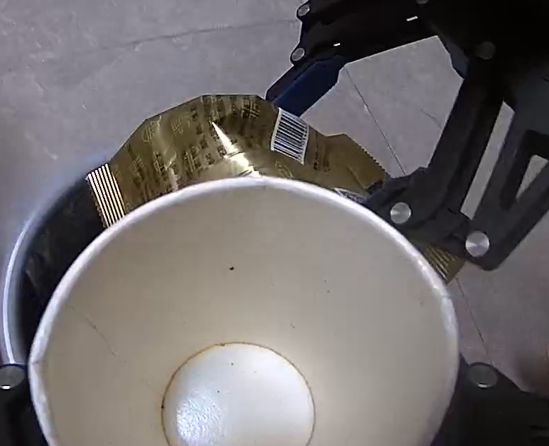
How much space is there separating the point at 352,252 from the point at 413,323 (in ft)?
0.066

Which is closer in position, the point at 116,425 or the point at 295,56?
the point at 116,425

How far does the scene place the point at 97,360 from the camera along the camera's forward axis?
8.3cm

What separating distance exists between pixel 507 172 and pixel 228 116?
106mm

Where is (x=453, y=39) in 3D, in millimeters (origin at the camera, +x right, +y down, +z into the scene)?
(61, -60, 127)

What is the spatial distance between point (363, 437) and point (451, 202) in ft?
0.242

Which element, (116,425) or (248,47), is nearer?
(116,425)

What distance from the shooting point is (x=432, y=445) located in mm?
77

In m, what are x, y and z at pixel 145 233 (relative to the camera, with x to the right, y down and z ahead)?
(-0.026, 0.002, 0.086)

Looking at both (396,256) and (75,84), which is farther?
(75,84)

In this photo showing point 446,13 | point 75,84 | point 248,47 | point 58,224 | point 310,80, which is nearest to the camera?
point 446,13

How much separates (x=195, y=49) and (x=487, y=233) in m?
0.609

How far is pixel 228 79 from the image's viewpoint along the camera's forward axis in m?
0.622

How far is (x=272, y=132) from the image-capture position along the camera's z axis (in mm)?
177

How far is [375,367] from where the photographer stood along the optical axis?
9.4cm

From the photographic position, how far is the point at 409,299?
8.6cm

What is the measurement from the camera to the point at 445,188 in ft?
0.409

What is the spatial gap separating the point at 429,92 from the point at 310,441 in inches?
29.40

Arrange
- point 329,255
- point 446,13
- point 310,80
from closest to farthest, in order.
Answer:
point 329,255 < point 446,13 < point 310,80

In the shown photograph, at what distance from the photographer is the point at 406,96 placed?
0.713 meters

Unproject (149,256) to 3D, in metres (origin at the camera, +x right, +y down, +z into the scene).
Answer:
(-0.026, 0.007, 0.090)

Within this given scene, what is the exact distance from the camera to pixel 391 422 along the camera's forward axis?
0.084 m

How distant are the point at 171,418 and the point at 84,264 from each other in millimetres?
51
